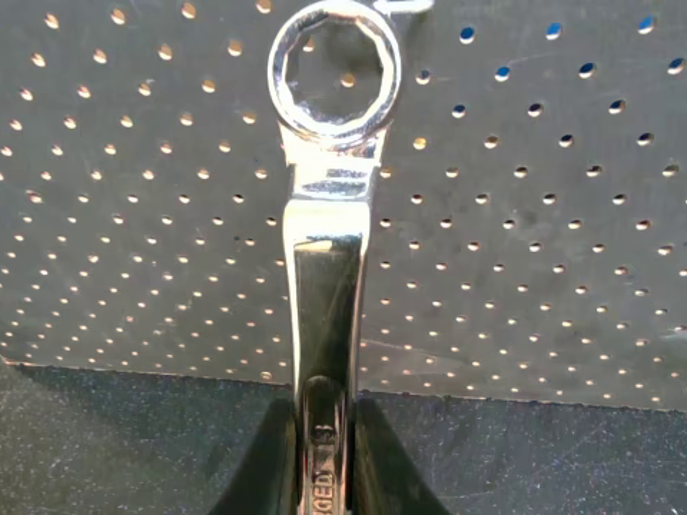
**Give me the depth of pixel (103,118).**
Approximately 18.1 centimetres.

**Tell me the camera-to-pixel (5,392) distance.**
Approximately 31.9 centimetres.

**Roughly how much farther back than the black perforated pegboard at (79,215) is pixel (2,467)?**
Approximately 6.3 centimetres.

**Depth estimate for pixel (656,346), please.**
Approximately 24.6 centimetres.

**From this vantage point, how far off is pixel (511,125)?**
Approximately 17.0 centimetres.

